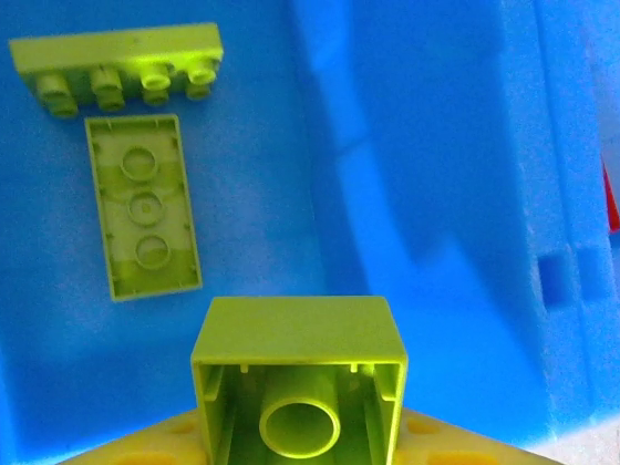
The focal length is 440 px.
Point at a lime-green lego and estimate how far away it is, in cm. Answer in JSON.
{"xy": [300, 375], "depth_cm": 7.6}
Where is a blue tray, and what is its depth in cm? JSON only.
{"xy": [402, 152], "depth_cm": 12.4}
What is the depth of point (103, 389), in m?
0.161
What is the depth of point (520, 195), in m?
0.086
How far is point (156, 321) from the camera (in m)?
0.169
